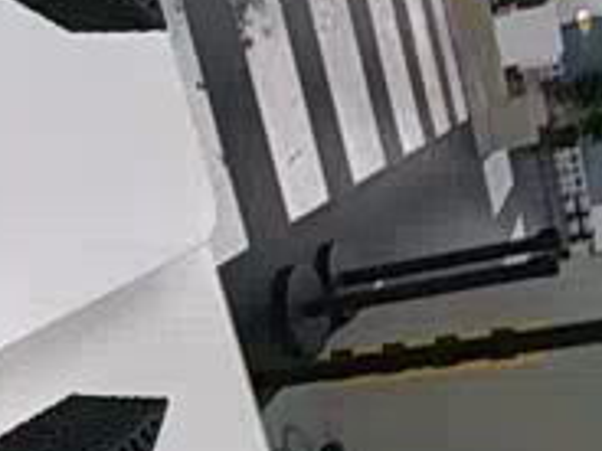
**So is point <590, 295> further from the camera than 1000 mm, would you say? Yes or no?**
Yes

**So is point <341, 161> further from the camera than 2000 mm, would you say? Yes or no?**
Yes

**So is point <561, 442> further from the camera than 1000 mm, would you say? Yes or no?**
Yes

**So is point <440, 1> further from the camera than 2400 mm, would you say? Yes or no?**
Yes

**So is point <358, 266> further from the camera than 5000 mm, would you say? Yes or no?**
No

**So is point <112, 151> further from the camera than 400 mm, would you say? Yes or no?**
Yes

